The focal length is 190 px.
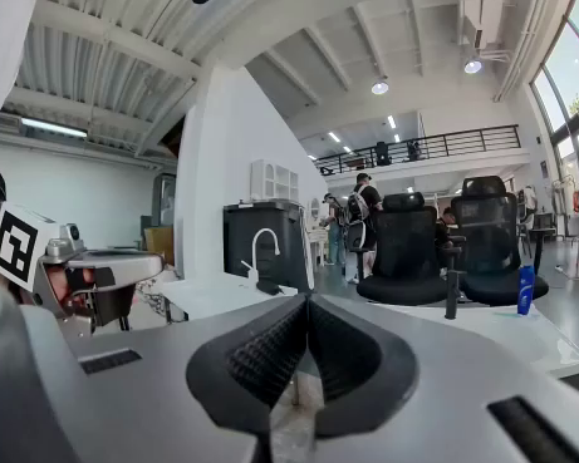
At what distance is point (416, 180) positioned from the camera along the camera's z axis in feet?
17.442

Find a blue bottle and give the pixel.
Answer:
[524, 287]

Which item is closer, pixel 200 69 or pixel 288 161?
pixel 200 69

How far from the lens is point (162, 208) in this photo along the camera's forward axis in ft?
8.681

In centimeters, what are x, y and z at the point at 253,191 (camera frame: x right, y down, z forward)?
(-58.1, -62.2, 293.9)

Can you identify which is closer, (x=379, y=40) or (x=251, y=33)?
(x=251, y=33)

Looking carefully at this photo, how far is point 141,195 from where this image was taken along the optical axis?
12.237ft

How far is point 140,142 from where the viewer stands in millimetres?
2851

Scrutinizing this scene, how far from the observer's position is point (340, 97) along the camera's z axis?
19.122ft

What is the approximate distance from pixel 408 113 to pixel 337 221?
16.743ft

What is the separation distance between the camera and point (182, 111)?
6.717 feet

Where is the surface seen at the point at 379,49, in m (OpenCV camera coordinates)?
(2.636, -5.428, 3.715)

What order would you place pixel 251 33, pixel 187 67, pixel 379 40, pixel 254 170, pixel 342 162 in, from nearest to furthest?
pixel 251 33, pixel 187 67, pixel 254 170, pixel 379 40, pixel 342 162

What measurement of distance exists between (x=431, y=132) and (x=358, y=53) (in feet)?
11.576

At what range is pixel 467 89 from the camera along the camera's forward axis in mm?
3454

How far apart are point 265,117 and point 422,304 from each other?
3513mm

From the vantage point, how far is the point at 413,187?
233.18 inches

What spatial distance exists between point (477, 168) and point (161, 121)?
301.39 inches
